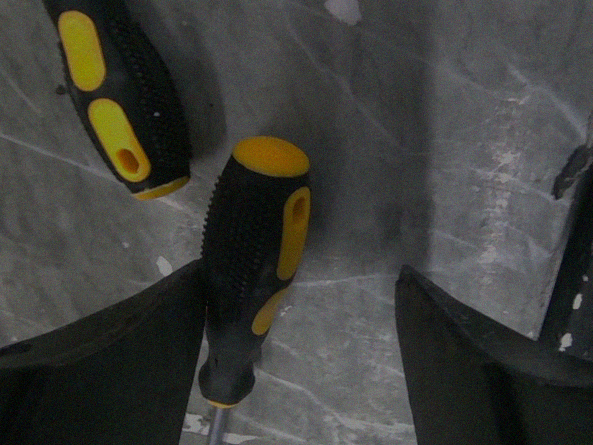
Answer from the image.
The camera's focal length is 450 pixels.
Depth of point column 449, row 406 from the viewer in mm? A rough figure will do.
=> 86
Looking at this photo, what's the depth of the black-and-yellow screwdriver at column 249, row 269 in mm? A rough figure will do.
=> 122
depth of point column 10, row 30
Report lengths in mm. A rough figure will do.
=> 136
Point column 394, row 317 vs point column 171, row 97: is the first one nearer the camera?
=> No
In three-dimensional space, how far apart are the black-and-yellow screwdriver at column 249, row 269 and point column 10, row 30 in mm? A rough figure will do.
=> 102
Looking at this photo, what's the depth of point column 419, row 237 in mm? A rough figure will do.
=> 144
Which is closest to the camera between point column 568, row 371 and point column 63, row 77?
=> point column 568, row 371
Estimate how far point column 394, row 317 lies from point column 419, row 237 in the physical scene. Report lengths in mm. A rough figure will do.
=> 33
